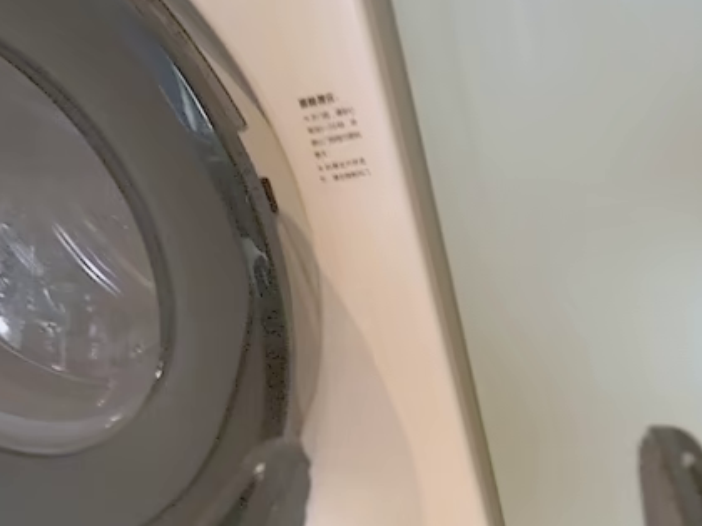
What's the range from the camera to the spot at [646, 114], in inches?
15.3 inches
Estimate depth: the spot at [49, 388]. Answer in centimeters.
61.1 centimeters
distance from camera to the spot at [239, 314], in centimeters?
46.0 centimeters
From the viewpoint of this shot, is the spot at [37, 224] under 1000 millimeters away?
Yes
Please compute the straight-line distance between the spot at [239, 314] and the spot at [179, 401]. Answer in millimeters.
95 millimeters
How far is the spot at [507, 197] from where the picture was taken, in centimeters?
42.7 centimeters
